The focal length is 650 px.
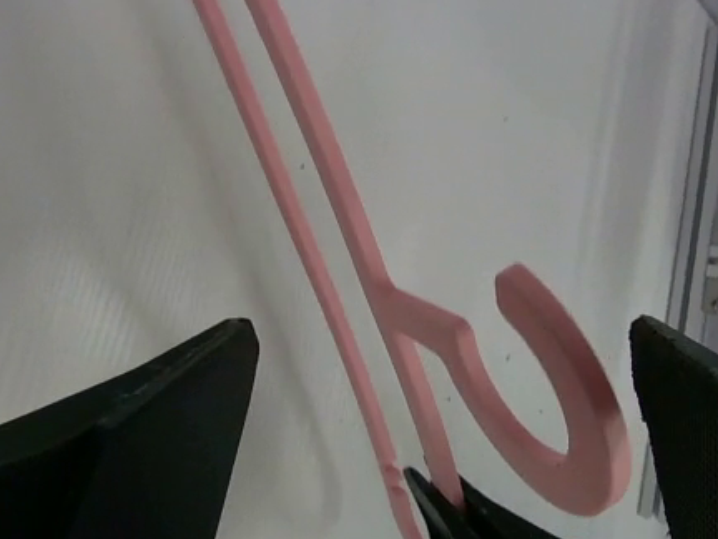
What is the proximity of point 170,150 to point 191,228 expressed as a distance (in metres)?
0.04

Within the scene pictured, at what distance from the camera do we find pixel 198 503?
0.400ft

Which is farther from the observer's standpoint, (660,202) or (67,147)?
(660,202)

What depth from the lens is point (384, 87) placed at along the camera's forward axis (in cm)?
42.2

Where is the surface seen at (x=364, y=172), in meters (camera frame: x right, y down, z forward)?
(0.004, -0.062, 0.417)

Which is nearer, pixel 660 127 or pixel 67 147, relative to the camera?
pixel 67 147

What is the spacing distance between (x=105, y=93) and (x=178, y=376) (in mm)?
239

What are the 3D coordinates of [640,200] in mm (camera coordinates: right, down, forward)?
(304, -74, 669)

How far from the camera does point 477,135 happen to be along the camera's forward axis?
486 millimetres

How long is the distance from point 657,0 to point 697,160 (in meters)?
0.20

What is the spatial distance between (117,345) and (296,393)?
0.11 metres

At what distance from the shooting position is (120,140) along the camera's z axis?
318 millimetres

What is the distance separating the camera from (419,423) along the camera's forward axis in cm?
27.4

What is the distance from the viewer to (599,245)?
618 millimetres

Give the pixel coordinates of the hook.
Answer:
[567,408]

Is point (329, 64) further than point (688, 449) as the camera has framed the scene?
Yes

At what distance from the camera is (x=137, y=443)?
0.10m

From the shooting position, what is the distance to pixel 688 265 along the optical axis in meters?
0.73
